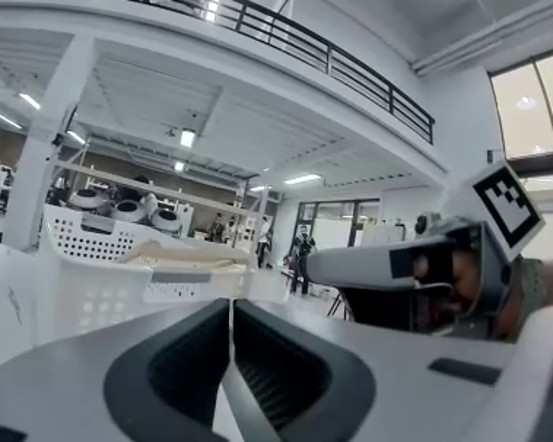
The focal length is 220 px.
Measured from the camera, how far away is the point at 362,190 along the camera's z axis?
5.37 metres

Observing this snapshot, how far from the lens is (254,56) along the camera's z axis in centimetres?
182.9

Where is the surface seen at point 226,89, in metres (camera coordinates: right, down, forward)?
(-0.517, -1.505, 2.209)

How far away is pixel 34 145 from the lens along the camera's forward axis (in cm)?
102.8

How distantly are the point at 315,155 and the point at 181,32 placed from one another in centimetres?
296.7

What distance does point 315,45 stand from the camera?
2.48 meters

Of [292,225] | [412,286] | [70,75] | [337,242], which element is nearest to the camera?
[412,286]

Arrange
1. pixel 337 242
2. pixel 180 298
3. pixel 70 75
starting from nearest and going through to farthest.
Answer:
pixel 180 298 → pixel 70 75 → pixel 337 242

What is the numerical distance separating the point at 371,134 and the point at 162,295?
10.044 feet

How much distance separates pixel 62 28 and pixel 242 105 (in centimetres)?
234.1

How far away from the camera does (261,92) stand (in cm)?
203.9

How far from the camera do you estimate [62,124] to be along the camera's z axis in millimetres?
1161

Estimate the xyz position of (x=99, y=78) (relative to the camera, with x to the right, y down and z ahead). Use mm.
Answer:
(-2468, -2067, 2110)

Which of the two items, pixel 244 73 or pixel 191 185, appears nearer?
pixel 244 73

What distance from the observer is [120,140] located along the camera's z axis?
192.7 centimetres

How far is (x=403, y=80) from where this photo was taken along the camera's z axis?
3635 mm

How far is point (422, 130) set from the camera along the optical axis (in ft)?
11.88

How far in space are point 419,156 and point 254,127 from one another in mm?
2700

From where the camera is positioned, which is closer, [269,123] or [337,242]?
[269,123]

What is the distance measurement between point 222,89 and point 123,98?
194.4 centimetres

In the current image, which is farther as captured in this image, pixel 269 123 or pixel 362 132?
pixel 269 123

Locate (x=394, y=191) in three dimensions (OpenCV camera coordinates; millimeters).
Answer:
(2513, -563, 4574)

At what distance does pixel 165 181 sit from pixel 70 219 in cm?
666.7
